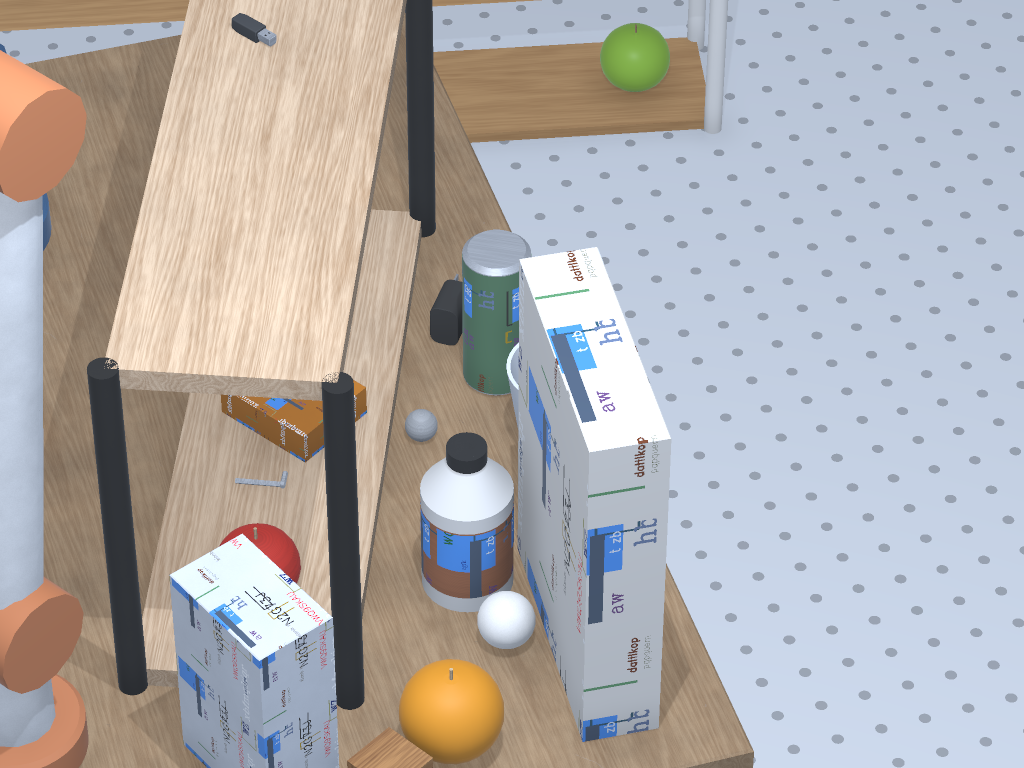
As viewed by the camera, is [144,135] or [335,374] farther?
[144,135]

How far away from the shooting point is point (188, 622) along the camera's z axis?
8.754 feet

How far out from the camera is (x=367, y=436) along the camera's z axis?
2983mm

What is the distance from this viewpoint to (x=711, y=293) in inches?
166.73

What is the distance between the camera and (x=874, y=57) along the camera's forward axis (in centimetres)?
453.2

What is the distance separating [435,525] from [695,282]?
1464 millimetres

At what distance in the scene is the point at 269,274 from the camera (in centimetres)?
267.1

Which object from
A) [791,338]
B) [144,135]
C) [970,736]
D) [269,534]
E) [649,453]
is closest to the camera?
[649,453]

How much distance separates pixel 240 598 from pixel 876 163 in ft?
6.22

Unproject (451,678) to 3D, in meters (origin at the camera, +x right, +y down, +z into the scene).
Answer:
(-0.043, 0.208, 2.731)

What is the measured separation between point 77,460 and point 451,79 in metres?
1.57

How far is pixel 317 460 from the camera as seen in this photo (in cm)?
296.4

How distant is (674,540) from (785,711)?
254mm

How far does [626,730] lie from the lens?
2784 millimetres

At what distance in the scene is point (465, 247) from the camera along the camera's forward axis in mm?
2970

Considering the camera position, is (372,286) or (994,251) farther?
(994,251)

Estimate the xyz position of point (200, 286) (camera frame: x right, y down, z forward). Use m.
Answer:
(-0.214, -0.067, 2.662)
